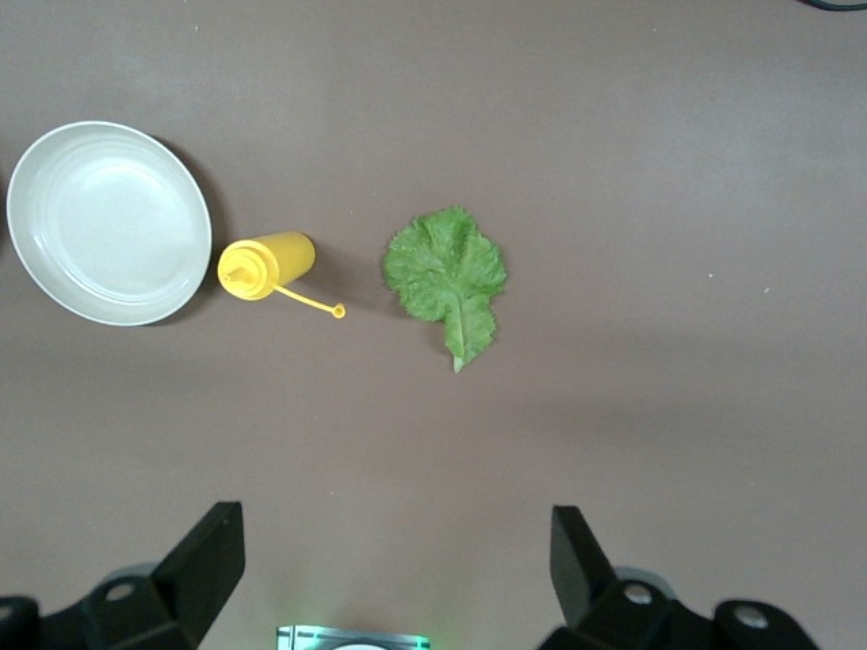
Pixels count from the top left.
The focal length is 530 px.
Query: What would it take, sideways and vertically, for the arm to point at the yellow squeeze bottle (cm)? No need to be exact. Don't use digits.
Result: left by thirteen centimetres; up by eight centimetres
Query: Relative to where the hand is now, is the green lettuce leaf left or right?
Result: right
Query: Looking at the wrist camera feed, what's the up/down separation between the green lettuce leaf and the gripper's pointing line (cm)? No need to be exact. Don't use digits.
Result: up by seven centimetres
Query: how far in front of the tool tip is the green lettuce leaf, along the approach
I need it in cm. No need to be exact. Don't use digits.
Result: thirty-eight centimetres
